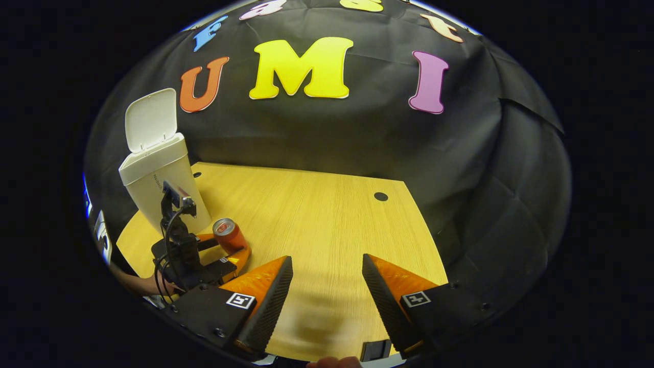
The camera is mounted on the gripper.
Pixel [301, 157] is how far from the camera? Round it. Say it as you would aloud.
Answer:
Sixty-three centimetres.
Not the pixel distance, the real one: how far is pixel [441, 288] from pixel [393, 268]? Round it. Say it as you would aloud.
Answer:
Five centimetres.
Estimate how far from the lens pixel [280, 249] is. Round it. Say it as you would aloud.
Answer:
Thirty-seven centimetres.
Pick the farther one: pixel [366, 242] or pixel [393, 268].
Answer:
Pixel [366, 242].
